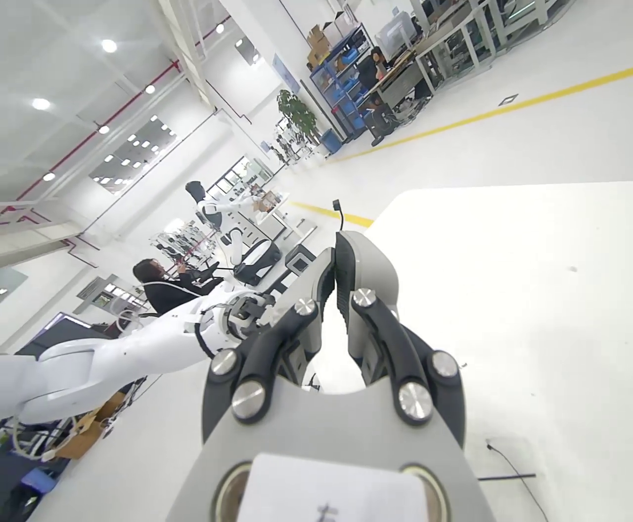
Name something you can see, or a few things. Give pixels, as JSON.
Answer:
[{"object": "zip tie", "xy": [341, 217]}]

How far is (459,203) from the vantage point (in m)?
0.553

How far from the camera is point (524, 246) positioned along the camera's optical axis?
378mm

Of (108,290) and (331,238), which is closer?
(331,238)

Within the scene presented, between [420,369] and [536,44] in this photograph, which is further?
[536,44]

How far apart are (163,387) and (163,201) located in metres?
4.620

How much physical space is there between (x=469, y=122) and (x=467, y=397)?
266.3 centimetres

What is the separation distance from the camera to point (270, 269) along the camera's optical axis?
2933mm

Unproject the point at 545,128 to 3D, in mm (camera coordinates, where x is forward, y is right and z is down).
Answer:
(1504, 1434, -787)

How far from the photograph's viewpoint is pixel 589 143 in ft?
4.011

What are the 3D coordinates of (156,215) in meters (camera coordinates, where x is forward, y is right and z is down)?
(5.504, -4.494, -0.721)

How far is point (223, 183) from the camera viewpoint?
5.696 m

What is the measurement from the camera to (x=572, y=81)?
1625 millimetres

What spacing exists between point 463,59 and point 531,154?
9.739ft

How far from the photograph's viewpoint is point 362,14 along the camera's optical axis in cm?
396.5

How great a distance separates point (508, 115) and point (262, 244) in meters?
2.882

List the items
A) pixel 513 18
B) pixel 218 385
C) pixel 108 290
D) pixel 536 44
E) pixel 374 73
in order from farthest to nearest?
pixel 108 290, pixel 374 73, pixel 513 18, pixel 536 44, pixel 218 385

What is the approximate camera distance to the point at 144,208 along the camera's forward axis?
5.423 metres
